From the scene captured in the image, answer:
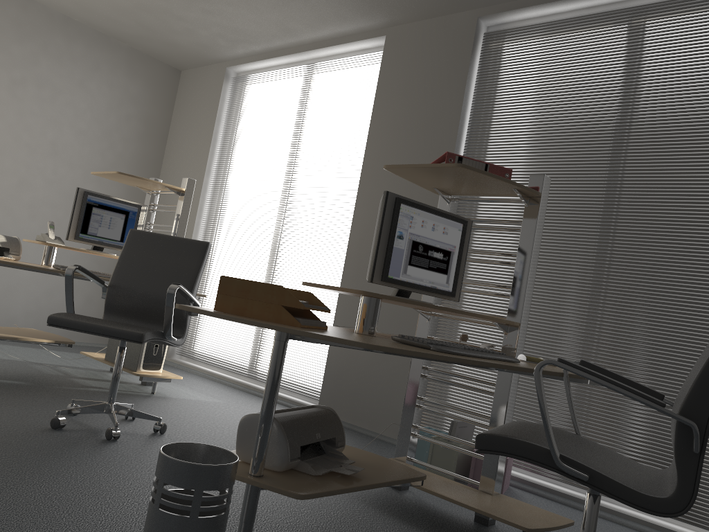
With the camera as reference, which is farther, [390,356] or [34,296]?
[34,296]

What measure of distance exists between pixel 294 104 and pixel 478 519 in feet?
13.2

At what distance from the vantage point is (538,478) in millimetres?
3537

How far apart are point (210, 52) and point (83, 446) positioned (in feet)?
14.0

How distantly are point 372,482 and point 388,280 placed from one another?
2.67ft

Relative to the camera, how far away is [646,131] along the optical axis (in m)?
3.41

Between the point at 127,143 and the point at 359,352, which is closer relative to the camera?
the point at 359,352

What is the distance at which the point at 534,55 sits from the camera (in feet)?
12.9

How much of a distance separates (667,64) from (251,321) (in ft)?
9.49

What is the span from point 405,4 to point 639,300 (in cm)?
256

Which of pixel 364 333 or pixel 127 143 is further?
pixel 127 143

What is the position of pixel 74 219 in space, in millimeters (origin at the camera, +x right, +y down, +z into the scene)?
(-1944, -320, 4262)

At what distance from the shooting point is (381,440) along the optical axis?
13.4 ft

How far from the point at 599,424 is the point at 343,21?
134 inches

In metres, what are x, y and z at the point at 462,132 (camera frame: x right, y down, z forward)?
(0.73, -0.91, 4.18)

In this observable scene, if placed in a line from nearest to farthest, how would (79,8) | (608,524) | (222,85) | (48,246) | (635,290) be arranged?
(608,524)
(635,290)
(48,246)
(79,8)
(222,85)

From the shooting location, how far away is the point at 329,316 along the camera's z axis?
191 inches

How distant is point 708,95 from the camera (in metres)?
3.23

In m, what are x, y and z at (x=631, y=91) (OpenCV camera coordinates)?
(1.58, -1.00, 3.50)

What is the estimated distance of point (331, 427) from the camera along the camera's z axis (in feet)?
7.13

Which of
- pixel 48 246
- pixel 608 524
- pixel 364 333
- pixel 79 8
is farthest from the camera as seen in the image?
pixel 79 8

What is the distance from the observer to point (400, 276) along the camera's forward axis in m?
2.52

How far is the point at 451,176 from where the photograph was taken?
2.66m
